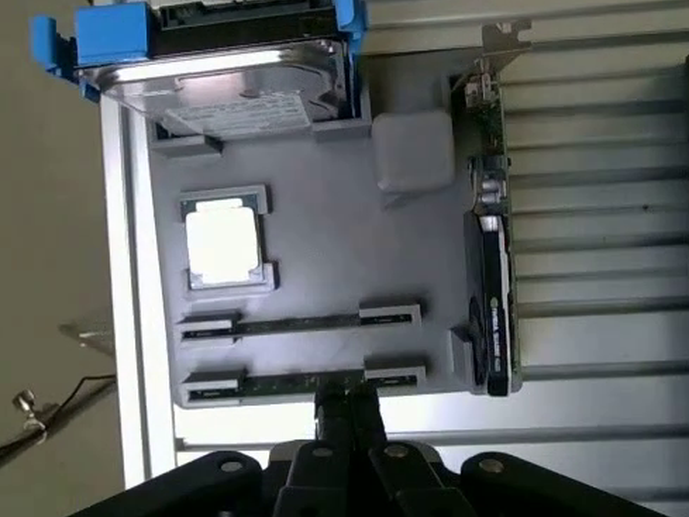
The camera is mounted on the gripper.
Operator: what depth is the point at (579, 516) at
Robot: 9.1 centimetres.
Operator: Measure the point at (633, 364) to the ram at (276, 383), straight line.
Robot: 21.9 centimetres.
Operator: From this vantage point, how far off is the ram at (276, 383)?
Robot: 33.5 centimetres.
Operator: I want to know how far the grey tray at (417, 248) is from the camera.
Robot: 33.9 centimetres.
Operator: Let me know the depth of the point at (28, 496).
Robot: 120.6 centimetres.
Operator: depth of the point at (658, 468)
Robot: 35.2 centimetres.
